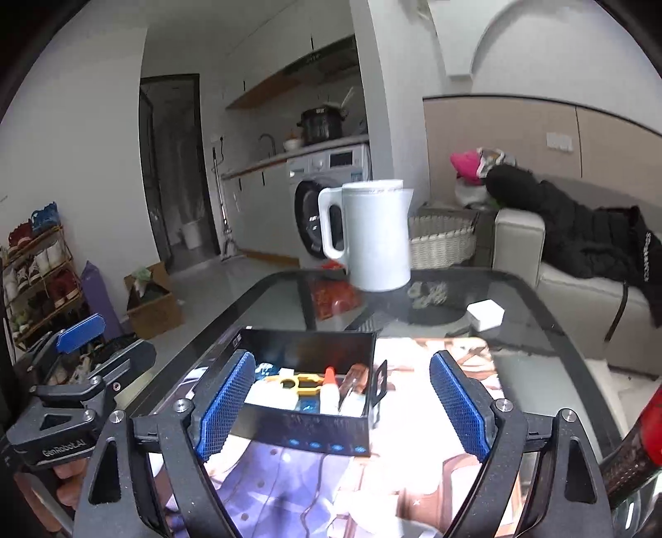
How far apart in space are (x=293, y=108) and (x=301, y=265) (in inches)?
60.76

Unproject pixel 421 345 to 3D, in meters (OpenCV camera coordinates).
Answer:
(0.115, 0.084, 0.350)

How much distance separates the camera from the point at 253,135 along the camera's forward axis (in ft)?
7.653

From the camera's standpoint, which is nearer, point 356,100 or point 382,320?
point 382,320

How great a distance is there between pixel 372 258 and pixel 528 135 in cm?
138.2

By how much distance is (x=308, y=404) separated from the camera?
25.9 cm

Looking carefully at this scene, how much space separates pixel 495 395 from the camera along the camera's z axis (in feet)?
0.784

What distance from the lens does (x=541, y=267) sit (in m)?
0.716

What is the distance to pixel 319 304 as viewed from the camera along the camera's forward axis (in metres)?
0.505

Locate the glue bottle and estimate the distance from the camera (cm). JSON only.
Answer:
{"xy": [330, 391], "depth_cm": 26.1}

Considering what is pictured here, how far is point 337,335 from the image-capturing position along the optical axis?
0.280 m

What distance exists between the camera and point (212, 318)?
1.391m

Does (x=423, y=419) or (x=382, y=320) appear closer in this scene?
(x=423, y=419)

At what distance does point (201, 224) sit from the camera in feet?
10.163

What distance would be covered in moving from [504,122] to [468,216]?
0.711 metres

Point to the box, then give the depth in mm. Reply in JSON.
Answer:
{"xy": [315, 431], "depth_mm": 190}

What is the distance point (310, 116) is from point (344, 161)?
459 millimetres

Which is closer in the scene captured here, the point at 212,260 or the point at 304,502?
the point at 304,502

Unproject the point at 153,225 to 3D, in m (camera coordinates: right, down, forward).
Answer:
(-2.104, -0.683, 2.188)
